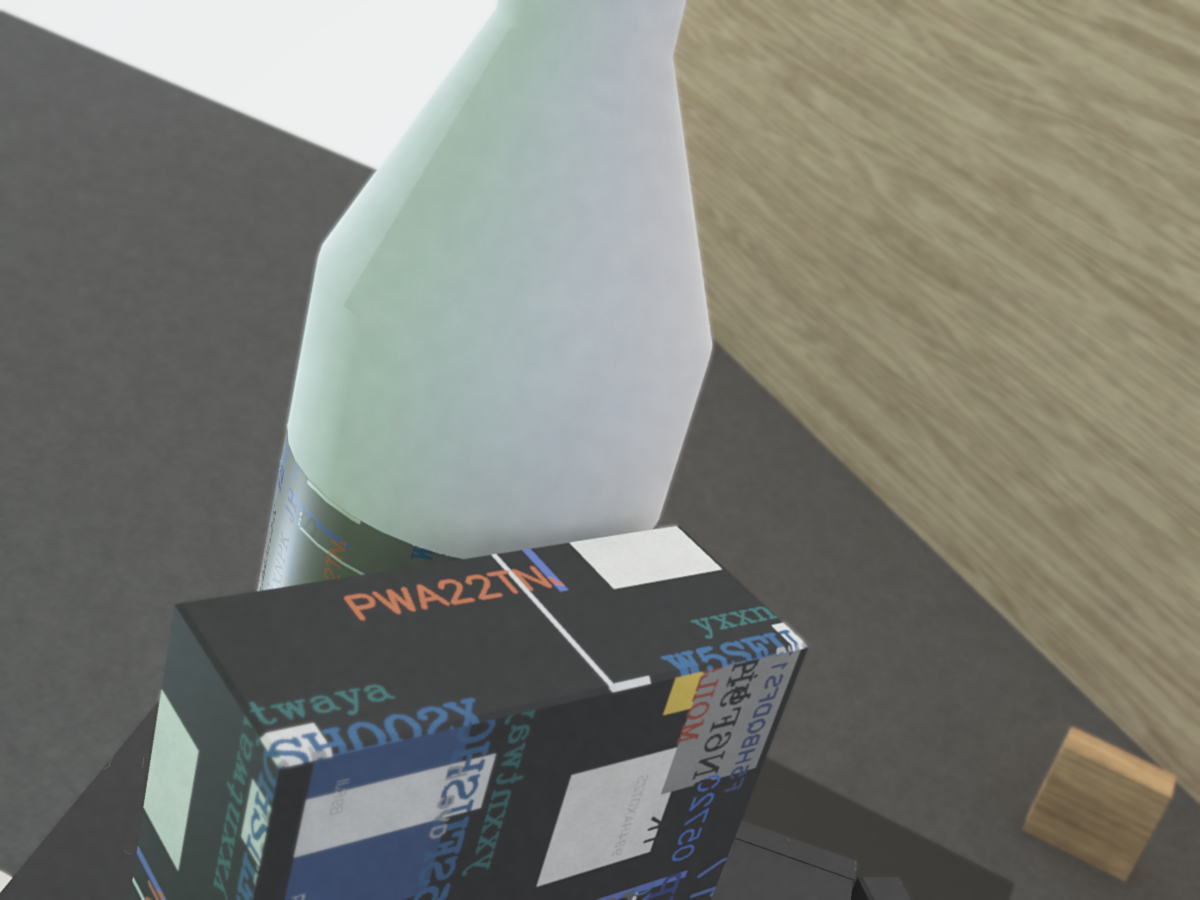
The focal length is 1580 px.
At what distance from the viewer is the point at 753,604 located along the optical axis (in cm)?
27.4

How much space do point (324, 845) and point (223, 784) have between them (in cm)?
1.7

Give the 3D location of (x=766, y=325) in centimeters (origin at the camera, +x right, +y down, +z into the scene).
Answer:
(47.8, -35.7, 454.4)

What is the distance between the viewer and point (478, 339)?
0.265 m

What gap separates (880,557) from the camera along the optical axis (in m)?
3.856

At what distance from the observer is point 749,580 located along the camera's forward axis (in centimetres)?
360.8

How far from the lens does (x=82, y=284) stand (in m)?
4.049

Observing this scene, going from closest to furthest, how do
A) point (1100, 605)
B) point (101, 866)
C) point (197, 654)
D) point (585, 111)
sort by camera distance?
point (197, 654) → point (585, 111) → point (101, 866) → point (1100, 605)

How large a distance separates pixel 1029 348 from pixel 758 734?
3.539m

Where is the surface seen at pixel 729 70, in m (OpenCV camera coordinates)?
(0.382, -1.120, 4.672)

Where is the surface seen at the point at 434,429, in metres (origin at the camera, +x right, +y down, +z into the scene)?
(-0.028, -0.004, 0.272)

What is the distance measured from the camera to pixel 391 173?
0.278m

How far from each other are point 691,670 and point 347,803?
0.061 meters

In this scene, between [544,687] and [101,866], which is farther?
[101,866]

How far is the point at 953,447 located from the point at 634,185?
3.725m

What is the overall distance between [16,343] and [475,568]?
370.7 cm

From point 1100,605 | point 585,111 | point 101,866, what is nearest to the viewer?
point 585,111

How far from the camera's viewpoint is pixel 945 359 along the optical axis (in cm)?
390.9

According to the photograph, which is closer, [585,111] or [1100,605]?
[585,111]

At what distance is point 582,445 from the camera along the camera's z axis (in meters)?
0.275

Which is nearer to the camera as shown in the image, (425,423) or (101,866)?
(425,423)

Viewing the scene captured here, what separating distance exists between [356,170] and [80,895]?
5021 mm

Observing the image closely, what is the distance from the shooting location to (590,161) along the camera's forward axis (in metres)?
0.264
